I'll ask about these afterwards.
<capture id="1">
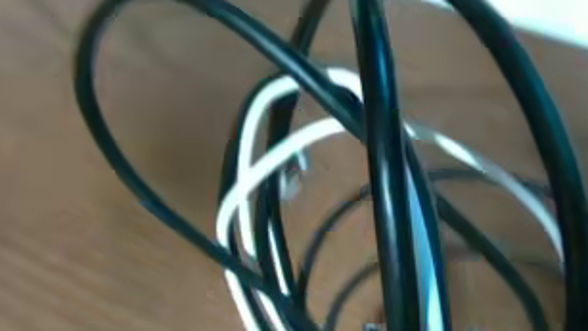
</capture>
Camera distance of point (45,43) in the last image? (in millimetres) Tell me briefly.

490 mm or so.

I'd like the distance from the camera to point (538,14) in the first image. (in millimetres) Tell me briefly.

Estimated at 453 mm.

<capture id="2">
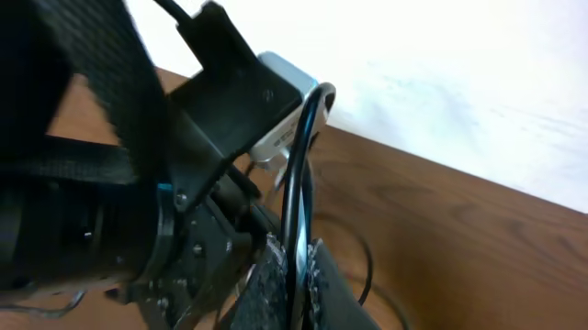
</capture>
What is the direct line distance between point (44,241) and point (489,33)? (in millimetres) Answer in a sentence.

I get 463 mm.

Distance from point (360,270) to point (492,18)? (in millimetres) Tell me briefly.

About 369 mm.

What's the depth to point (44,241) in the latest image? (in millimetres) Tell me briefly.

About 94 mm from the camera.

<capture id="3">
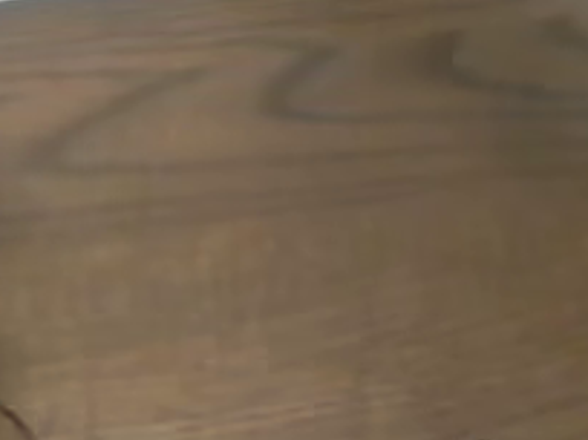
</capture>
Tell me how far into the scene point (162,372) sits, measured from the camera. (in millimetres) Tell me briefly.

Around 486 mm.

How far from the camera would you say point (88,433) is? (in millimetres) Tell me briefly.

About 478 mm from the camera.

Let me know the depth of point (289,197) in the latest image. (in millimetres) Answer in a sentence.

It's about 515 mm away.

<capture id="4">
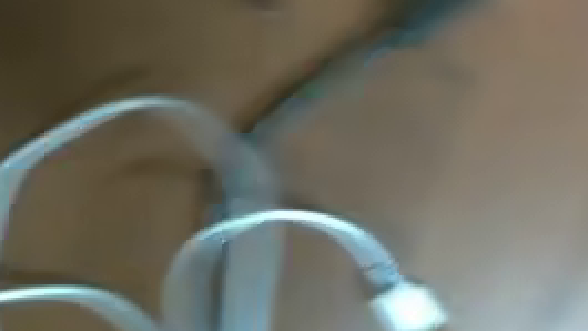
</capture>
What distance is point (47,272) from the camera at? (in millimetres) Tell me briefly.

232 mm, roughly.

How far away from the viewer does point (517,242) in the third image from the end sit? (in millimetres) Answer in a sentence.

It's 475 mm away.

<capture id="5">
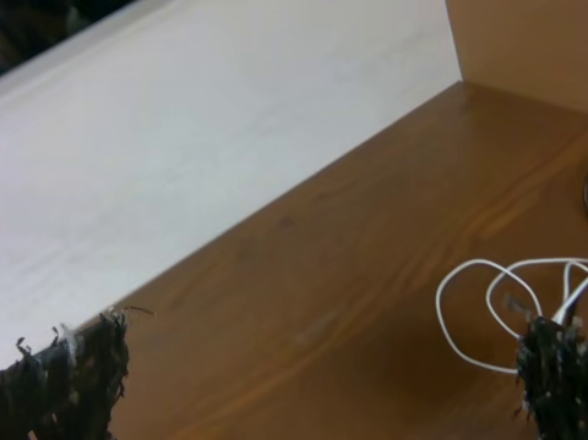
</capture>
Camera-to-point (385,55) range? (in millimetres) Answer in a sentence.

I'd say 705 mm.

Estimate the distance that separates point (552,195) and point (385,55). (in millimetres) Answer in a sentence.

It's about 381 mm.

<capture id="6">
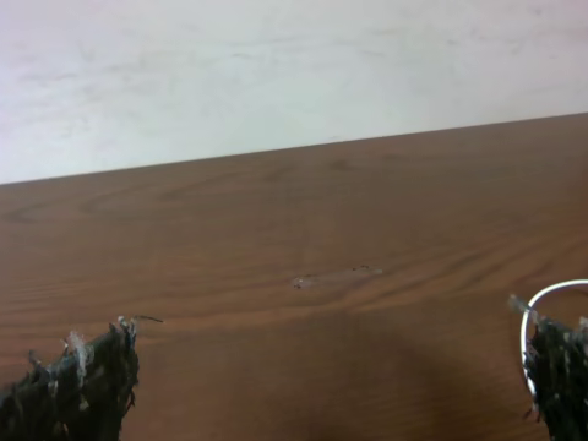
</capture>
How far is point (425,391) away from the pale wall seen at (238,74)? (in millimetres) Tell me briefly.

Around 464 mm, point to point.

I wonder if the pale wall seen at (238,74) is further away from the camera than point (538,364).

Yes.

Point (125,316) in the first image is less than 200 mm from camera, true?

No.

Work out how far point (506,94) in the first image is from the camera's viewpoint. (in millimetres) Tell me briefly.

441 mm, roughly.

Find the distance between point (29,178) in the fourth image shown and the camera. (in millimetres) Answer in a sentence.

I'd estimate 232 mm.

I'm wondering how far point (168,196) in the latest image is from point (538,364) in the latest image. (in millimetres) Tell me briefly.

About 480 mm apart.

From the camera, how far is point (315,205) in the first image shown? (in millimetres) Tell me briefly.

Somewhere near 413 mm.

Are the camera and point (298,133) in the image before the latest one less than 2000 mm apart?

Yes.

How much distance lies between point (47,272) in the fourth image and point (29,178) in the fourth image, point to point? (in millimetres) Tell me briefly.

Roughly 32 mm.

